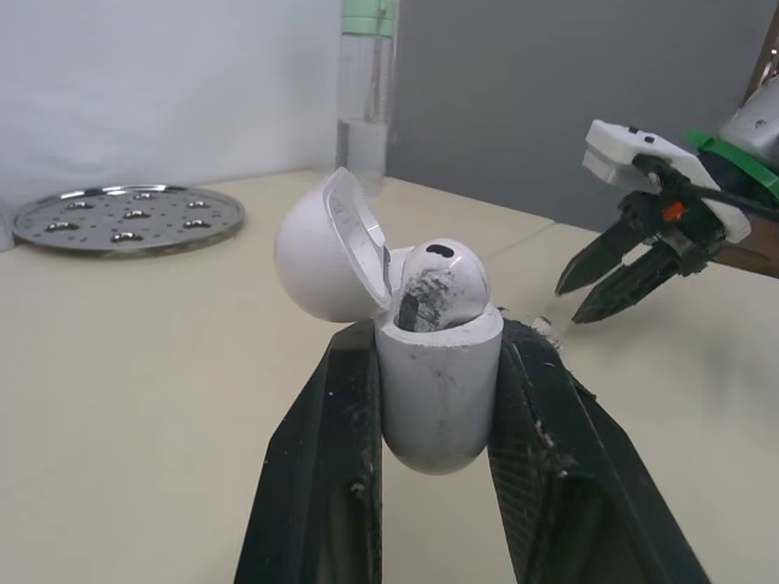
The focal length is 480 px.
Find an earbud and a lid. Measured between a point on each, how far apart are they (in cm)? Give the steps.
Earbud: pixel (444, 285), depth ≈ 7.3 cm
Lid: pixel (331, 254), depth ≈ 7.3 cm
Offset across the image ≈ 1.8 cm
Depth offset = 7.3 − 7.3 = 0.0 cm
Straight-line distance = √(offset across the image² + depth offset²) = √(1.8² + 0.0²) = 1.8 cm
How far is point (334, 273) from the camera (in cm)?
7.3
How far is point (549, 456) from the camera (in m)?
0.060
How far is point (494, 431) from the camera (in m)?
0.079
